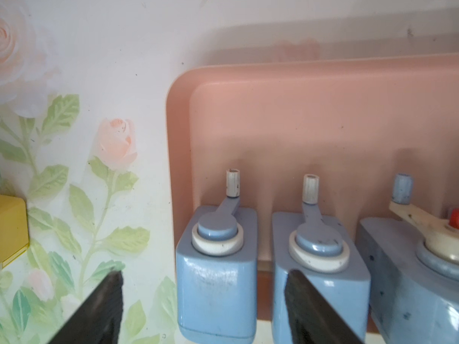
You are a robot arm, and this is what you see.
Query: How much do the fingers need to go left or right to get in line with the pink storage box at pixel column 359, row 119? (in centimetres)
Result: To be in line with the pink storage box at pixel column 359, row 119, the fingertips should slide 12.0 cm to the right.
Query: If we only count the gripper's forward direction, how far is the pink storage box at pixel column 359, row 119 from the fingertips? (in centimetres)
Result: The gripper's remaining advance to be level with the pink storage box at pixel column 359, row 119 is 12.2 cm.
